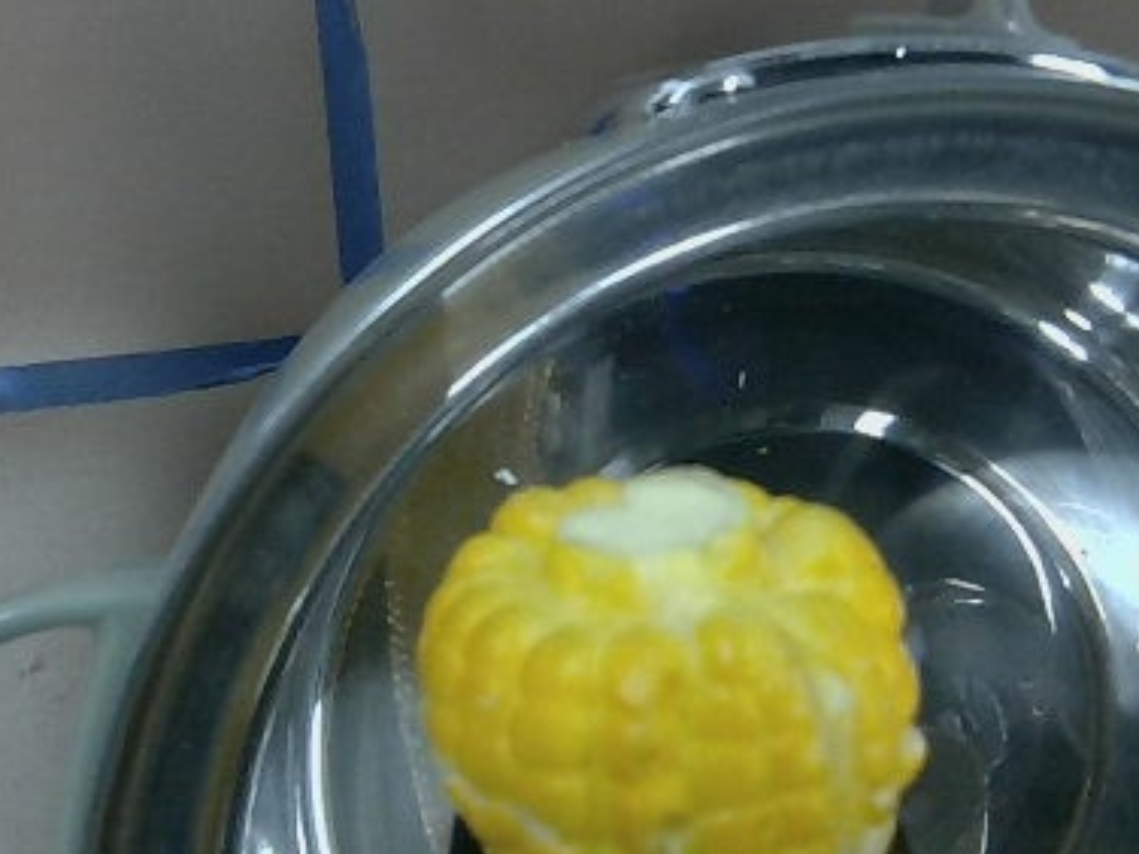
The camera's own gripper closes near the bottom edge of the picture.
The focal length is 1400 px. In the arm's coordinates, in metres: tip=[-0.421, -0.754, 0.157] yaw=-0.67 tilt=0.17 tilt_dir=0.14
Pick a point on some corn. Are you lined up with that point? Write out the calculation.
Corn: at (670, 734)
Where the gripper would land: (665, 845)
Offset right in the picture ≈ -0.006 m
Offset up in the picture ≈ 0.022 m
Picture right, in the arm's axes = (cos(yaw), sin(yaw)) = (cos(-0.67), sin(-0.67)) = (0.784, -0.621)
Picture up, in the arm's axes = (-sin(yaw), cos(yaw)) = (0.621, 0.784)
Move = offset right × picture right + offset up × picture up = -0.006 × (0.784, -0.621) + 0.022 × (0.621, 0.784) = (0.009, 0.021) m
Target = tip + move = (-0.421, -0.754) + (0.009, 0.021) = (-0.412, -0.733) m
Distance to move = √(0.009² + 0.021²) = 0.023 m
Lined up (within 0.02 m)? 0.023 ≥ 0.02, so no
